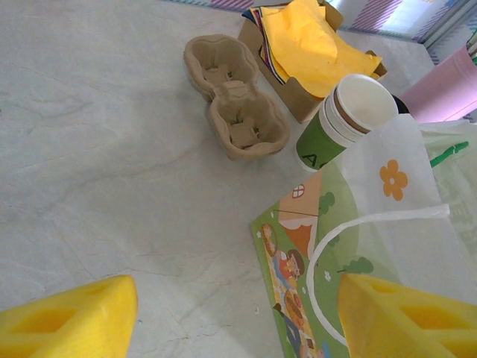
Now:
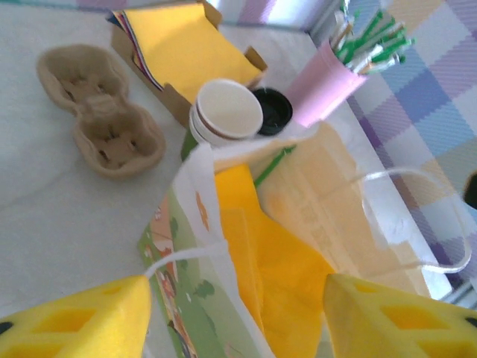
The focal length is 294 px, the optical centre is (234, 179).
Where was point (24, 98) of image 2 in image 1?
[166, 79]
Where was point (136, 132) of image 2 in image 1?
[261, 119]
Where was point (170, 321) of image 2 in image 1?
[276, 304]
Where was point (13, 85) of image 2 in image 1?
[159, 67]
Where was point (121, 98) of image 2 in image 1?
[251, 86]
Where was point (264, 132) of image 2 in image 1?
hidden
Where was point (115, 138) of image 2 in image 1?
[239, 123]
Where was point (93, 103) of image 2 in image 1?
[228, 87]
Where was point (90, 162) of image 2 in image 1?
[224, 140]
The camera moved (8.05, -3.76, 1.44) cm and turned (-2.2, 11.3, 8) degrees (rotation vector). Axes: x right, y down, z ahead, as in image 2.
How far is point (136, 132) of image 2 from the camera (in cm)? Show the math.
Same point in image 1: (261, 119)
Lens distortion: small
Without the rotation = (261, 119) rotated by (2.2, -11.3, -8) degrees = (193, 108)
Disparity in x = 193 - 136 = 57 px
Pixels from centre = 193 - 234 = -41 px
Depth = (focal length * move right - pixels from centre * move ahead) / disparity = (294 * 8.05 - (-41) * 1.44) / 57 = (2366.7 - (-59.04)) / 57 = 2425.74 / 57 = 42.6 cm
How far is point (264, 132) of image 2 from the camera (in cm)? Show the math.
Same point in image 1: hidden, so can't triangulate
Estimated depth ≈ 54.1 cm
